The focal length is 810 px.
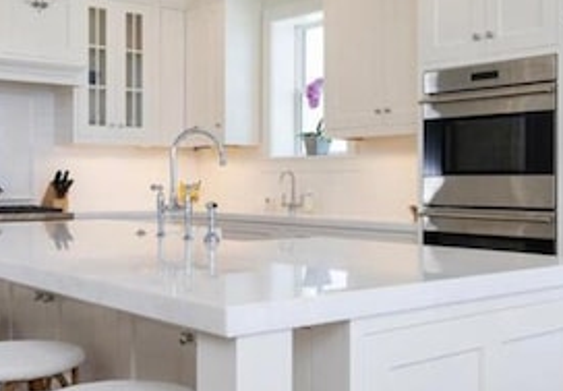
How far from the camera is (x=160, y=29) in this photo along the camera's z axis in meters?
6.13

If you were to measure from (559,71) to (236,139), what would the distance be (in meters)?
2.91

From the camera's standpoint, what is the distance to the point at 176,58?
6.20m

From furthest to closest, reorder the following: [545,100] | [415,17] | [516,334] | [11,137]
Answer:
1. [11,137]
2. [415,17]
3. [545,100]
4. [516,334]

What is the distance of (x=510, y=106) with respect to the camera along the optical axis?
3570mm

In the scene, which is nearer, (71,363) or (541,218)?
(71,363)

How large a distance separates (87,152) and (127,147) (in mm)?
330

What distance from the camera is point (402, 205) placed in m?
4.94

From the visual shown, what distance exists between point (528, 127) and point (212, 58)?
119 inches

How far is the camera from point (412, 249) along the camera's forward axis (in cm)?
242

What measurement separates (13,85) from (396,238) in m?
3.09

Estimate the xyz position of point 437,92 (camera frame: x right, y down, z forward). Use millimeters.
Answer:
(746, -495, 3869)

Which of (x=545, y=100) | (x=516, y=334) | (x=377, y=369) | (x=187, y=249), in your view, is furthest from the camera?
(x=545, y=100)

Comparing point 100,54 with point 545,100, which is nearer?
point 545,100

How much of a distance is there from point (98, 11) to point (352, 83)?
2148 millimetres

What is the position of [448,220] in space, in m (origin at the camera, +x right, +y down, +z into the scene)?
(0.78, 0.12, 3.81)

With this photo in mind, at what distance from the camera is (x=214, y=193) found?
21.6 ft

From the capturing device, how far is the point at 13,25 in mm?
5242

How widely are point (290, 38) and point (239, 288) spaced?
459cm

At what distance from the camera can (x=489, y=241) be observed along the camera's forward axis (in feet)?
12.0

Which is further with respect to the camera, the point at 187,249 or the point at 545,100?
the point at 545,100

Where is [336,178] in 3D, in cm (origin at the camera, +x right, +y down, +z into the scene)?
(36, -11, 538)

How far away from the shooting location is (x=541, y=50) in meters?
3.45
